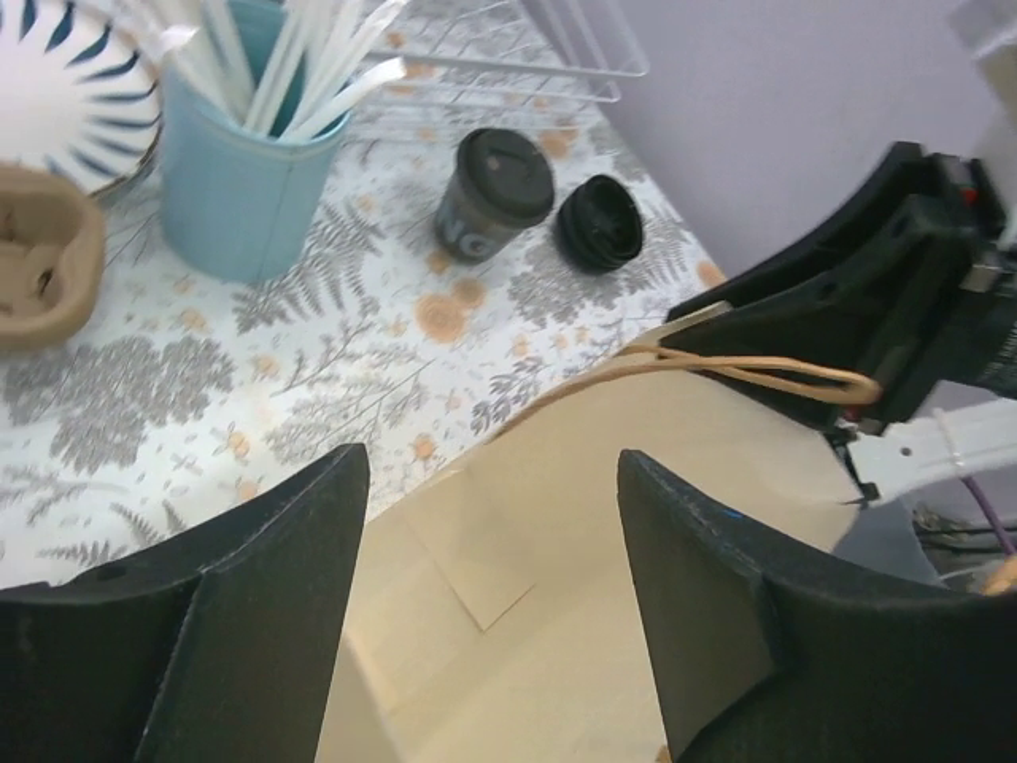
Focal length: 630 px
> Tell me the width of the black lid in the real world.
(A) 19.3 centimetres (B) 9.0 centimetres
(B)
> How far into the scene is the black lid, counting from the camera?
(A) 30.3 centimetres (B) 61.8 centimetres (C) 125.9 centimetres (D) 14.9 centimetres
(B)
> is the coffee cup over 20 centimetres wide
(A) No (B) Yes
(A)
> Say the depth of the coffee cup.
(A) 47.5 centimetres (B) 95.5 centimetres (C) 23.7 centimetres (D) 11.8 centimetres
(A)
